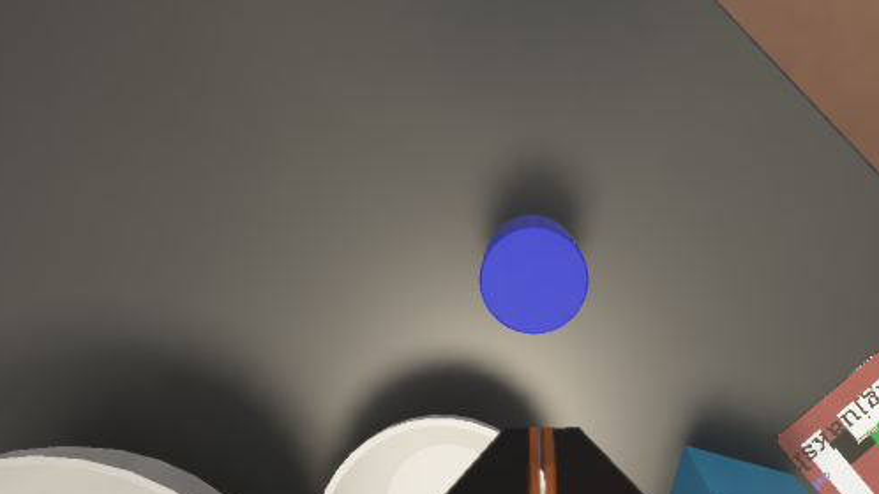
In the tool frame, the up-or-down offset from the tool line to the cylinder is 1.7 centimeters up.
The left-right offset of the cylinder with respect to the end effector is 0.2 centimeters left.
The lateral offset of pixel (x=36, y=420) from the gripper fingertips is 22.6 centimeters left.
The straight-line distance between the gripper tips and pixel (x=34, y=4) is 30.6 centimeters.
